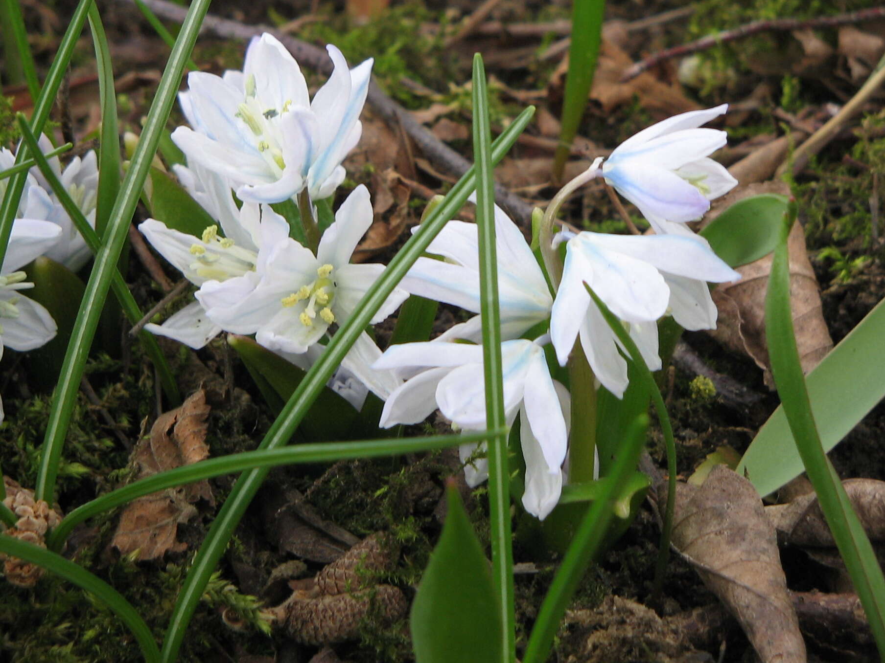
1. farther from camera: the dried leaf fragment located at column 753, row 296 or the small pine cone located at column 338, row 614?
It would be the dried leaf fragment.
